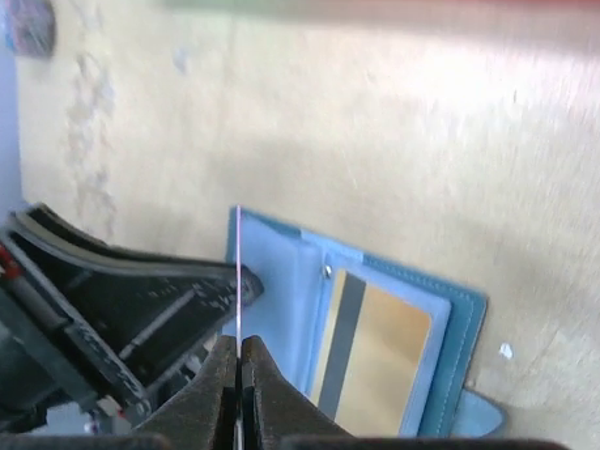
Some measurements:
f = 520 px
1. How far do the fingertips need to slide left or right to match up with the tan-orange credit card? No need to be exact.
Right 6cm.
2. What's the forward offset of the tan-orange credit card from the fingertips along the tool axis? No need to be exact.
5cm.
